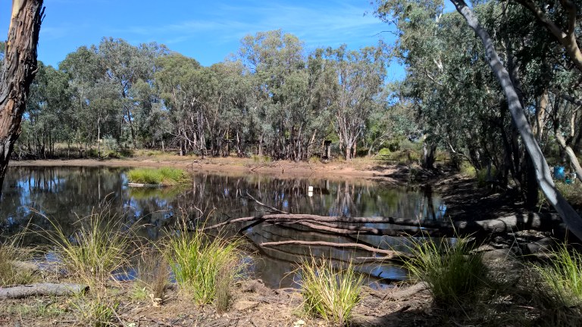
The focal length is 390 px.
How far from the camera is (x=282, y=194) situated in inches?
819

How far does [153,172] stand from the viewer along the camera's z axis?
22672mm

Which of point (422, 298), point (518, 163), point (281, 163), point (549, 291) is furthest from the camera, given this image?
point (281, 163)

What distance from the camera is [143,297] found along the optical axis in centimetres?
417

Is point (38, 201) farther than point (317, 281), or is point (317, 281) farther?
point (38, 201)

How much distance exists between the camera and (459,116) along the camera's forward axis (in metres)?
18.0

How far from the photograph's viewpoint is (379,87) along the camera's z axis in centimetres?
3997

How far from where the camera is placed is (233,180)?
2806 centimetres

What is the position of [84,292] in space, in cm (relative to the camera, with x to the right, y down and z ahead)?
(-208, 130, 394)

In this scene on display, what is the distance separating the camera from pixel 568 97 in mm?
9883

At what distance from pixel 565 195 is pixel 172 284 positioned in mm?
11147

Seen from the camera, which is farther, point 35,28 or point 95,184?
point 95,184

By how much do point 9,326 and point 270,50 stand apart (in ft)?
138

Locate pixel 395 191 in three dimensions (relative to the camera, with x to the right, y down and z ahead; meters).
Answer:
(6.16, 1.68, 23.12)

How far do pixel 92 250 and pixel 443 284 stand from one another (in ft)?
13.3

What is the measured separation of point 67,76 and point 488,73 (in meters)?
39.4

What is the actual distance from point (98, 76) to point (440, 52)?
47.9 meters

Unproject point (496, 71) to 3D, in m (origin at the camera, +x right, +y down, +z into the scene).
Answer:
(2.81, -1.26, 5.34)

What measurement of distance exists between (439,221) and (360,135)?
38146mm

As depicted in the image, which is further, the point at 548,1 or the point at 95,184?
the point at 95,184

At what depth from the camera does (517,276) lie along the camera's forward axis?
4.20 meters

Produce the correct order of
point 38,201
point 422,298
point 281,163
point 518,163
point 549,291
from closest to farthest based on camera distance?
point 549,291
point 422,298
point 518,163
point 38,201
point 281,163

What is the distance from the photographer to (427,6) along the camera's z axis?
18203 mm
